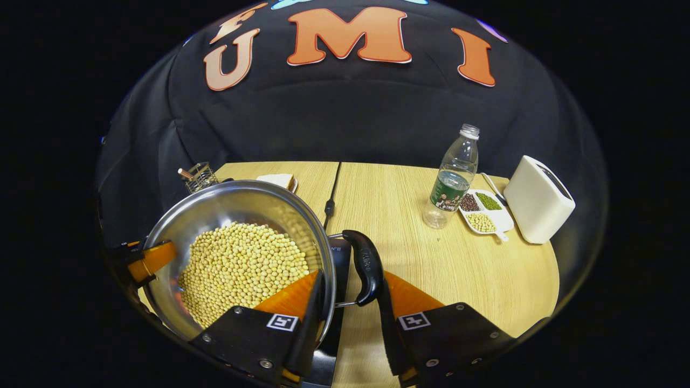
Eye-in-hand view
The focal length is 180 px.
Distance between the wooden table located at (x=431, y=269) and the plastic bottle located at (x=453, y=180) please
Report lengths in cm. Around 16.6 cm.
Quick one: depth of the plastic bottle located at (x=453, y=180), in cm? About 22.2 cm.
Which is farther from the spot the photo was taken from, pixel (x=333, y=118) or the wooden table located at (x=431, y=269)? Pixel (x=333, y=118) is deeper.
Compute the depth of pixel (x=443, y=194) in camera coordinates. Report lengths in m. Its depth is about 0.246 m.
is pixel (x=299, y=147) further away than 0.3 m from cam Yes
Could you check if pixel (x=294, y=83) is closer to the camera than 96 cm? Yes
